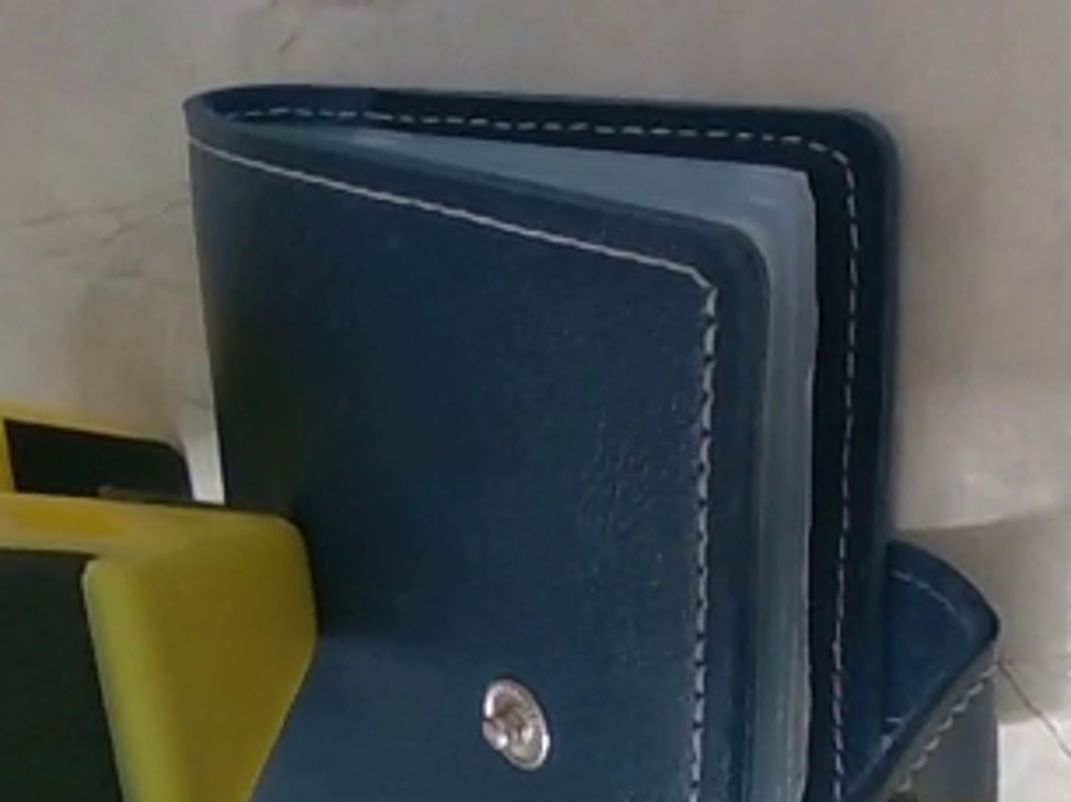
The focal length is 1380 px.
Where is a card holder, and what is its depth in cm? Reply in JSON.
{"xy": [554, 355], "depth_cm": 11.4}
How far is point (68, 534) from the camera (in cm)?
11.6
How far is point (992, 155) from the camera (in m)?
0.121
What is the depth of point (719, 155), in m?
0.128
